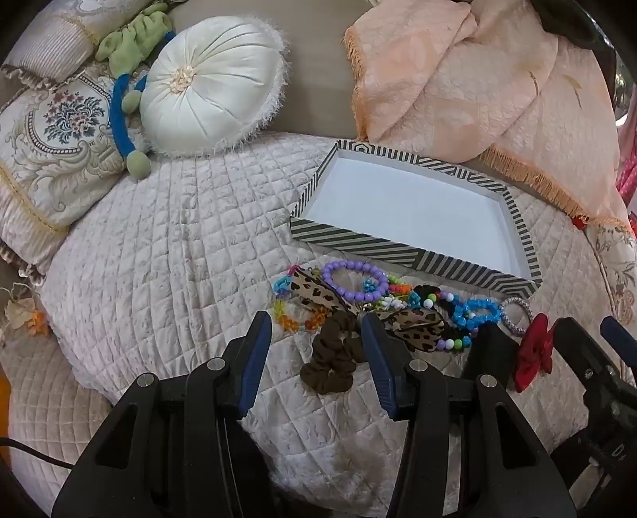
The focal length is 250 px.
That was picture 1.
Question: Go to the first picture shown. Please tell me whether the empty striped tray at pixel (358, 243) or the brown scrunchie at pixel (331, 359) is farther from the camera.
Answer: empty striped tray

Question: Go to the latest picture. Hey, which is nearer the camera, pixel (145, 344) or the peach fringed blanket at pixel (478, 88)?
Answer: pixel (145, 344)

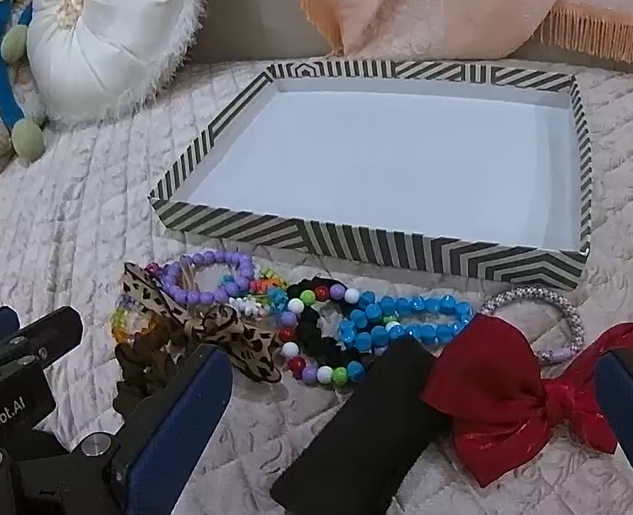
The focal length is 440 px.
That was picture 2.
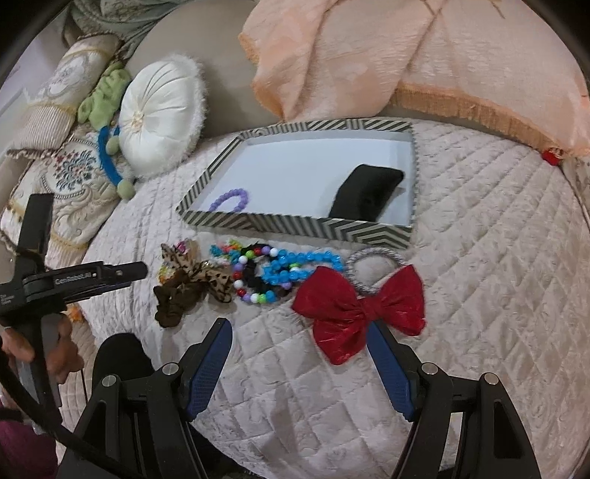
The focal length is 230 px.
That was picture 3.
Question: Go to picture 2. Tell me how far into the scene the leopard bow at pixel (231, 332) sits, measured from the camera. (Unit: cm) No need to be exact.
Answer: 25

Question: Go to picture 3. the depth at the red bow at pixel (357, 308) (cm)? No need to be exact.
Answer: 17

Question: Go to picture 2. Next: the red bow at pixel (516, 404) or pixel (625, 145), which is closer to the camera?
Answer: red bow at pixel (516, 404)

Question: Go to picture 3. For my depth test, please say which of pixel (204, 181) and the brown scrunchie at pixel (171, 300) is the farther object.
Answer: pixel (204, 181)

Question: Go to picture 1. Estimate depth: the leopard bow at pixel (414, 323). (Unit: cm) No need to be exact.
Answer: 18

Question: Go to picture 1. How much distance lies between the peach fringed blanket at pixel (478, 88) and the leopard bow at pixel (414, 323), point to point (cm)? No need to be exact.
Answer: 49

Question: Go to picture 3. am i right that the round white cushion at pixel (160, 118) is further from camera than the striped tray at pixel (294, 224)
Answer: yes

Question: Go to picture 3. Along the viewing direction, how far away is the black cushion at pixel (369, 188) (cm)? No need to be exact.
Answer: 23

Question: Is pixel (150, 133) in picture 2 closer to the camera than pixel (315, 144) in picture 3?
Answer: no

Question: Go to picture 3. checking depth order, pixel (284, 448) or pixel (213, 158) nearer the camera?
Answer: pixel (284, 448)

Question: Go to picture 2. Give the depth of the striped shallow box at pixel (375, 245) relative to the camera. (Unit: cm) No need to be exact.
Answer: 27

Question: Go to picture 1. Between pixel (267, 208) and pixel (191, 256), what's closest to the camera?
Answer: pixel (191, 256)

